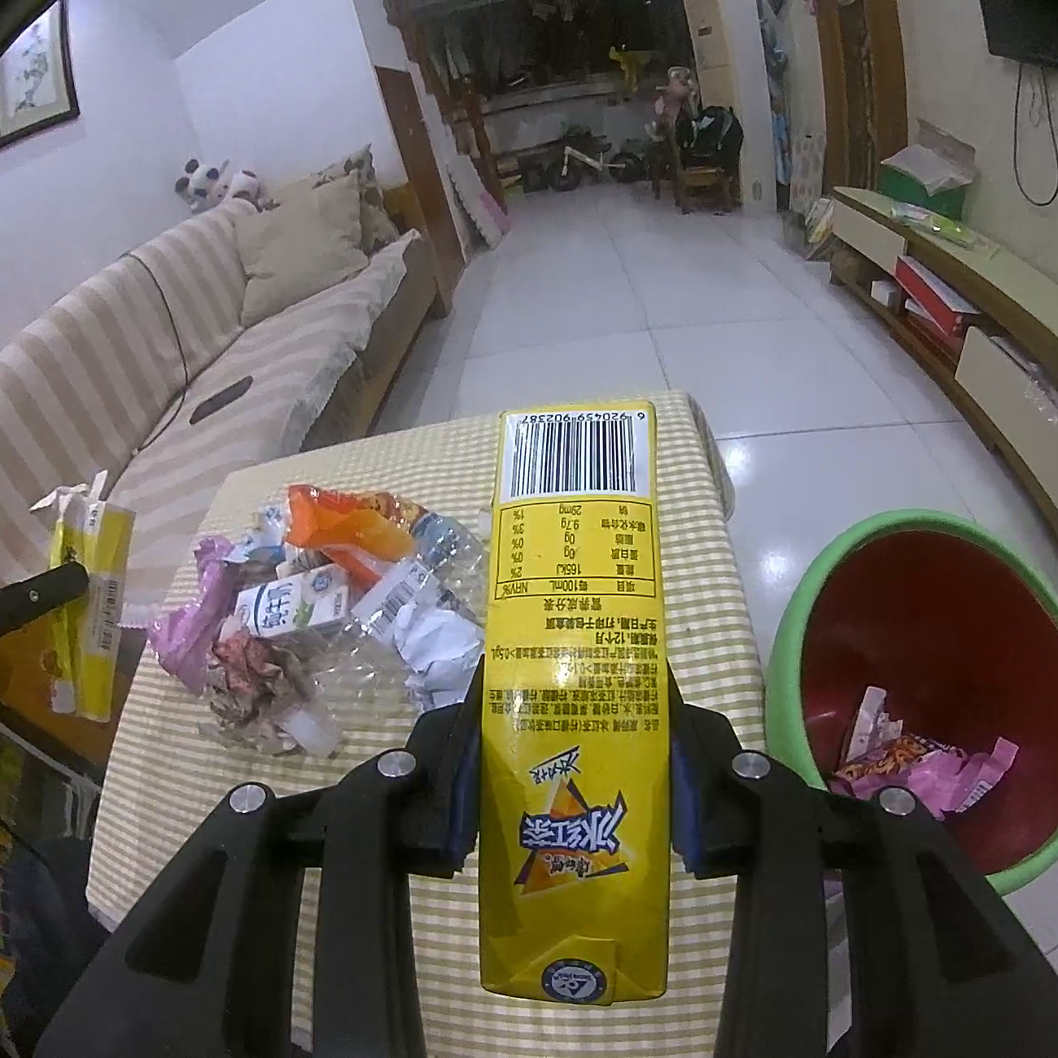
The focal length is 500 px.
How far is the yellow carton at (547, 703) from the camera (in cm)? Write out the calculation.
Physical span: about 3.5 cm
Opposite edges: (483, 703), (666, 703)
Span in pixels = 666 - 483 = 183 px
Depth = focal length * physical span / span in pixels = 500 * 3.5 / 183 = 9.6 cm
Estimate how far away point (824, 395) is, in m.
1.13
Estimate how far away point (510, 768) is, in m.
0.09
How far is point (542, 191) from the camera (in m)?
3.57
